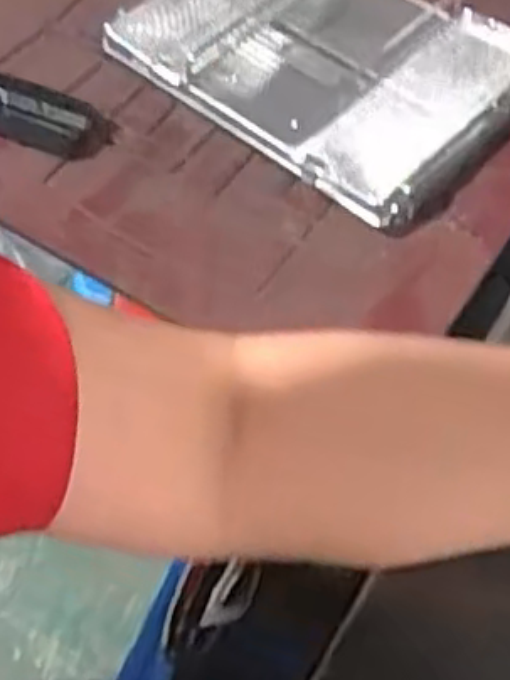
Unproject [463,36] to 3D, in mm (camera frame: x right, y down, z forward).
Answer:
(177, -259, 884)

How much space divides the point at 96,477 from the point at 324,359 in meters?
0.092

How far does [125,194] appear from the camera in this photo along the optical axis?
0.819 meters

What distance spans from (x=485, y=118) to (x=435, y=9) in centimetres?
11.9

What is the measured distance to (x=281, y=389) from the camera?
37.0cm

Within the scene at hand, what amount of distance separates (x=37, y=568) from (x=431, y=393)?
1000 mm

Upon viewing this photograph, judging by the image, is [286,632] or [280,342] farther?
[286,632]

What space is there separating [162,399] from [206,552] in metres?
0.059

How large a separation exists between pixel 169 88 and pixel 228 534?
0.565 metres

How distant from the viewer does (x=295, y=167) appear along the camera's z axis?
0.811m

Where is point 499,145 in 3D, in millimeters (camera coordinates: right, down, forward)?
(197, -158, 845)

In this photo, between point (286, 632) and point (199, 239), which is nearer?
point (199, 239)

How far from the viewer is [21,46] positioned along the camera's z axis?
920mm

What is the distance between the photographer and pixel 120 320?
37.3 centimetres

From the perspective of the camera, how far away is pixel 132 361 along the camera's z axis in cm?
37.1

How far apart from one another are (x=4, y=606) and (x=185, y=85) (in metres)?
0.699

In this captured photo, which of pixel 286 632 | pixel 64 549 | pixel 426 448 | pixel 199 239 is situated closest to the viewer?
pixel 426 448

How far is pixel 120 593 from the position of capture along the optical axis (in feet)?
4.145

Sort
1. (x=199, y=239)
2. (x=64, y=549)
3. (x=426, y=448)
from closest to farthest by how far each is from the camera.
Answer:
(x=426, y=448)
(x=199, y=239)
(x=64, y=549)

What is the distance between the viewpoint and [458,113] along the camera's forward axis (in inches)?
33.60

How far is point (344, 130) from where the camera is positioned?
0.822m

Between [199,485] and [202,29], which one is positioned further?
[202,29]

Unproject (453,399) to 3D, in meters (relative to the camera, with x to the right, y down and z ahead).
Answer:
(0.067, 0.020, 0.358)
